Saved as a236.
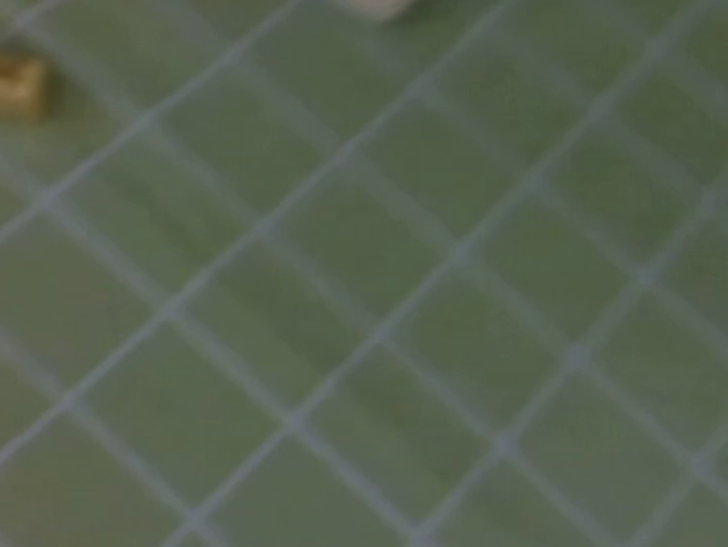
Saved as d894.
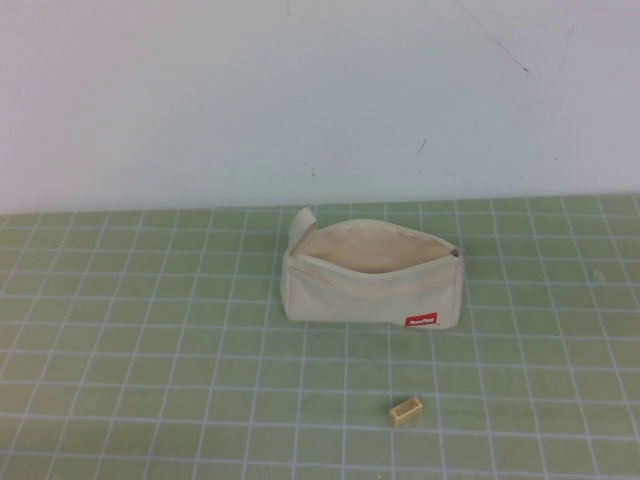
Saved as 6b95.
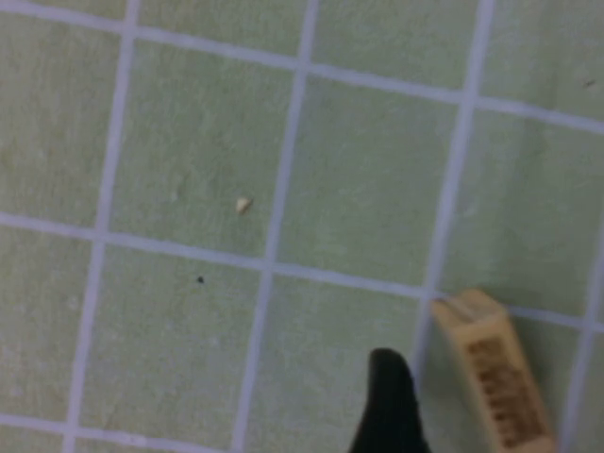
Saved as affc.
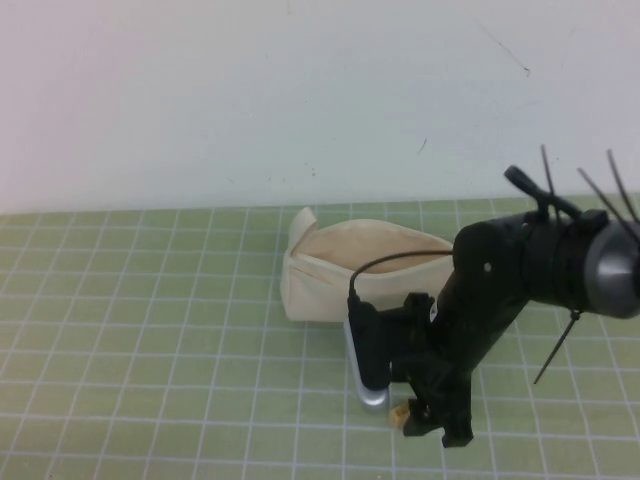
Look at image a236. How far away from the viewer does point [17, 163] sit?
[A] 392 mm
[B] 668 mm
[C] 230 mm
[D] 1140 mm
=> [A] 392 mm
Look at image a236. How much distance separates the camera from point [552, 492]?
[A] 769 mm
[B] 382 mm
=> [B] 382 mm
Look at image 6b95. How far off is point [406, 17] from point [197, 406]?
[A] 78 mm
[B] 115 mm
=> [B] 115 mm
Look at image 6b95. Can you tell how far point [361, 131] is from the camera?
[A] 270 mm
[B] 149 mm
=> [B] 149 mm
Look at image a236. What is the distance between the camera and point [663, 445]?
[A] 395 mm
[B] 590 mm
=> [A] 395 mm
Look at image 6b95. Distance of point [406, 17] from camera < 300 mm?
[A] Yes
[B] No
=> [A] Yes
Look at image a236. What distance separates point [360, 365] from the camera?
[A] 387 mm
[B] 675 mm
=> [A] 387 mm
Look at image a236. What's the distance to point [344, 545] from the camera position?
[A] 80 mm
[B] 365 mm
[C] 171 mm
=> [B] 365 mm
